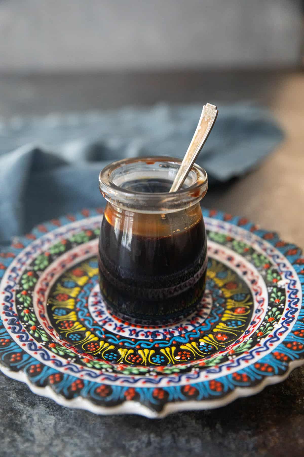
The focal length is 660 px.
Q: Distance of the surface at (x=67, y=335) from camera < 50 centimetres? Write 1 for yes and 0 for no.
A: 1
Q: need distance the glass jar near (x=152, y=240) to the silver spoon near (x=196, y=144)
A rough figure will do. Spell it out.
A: six centimetres
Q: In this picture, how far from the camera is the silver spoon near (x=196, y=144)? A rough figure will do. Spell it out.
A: thirty-five centimetres
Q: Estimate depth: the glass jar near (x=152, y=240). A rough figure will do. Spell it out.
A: thirty-four centimetres
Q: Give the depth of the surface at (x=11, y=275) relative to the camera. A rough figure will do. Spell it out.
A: thirty-eight centimetres
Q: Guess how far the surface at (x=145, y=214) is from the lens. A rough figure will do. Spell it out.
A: thirty-four centimetres
